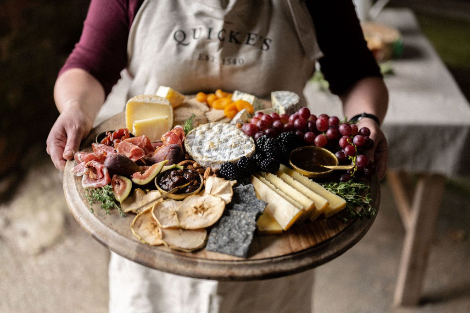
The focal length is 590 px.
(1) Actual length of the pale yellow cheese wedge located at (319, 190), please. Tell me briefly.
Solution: About 4.5 inches, I think.
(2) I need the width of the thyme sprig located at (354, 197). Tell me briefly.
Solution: Approximately 2.6 inches.
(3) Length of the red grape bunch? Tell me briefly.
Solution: Looks like 8.8 inches.
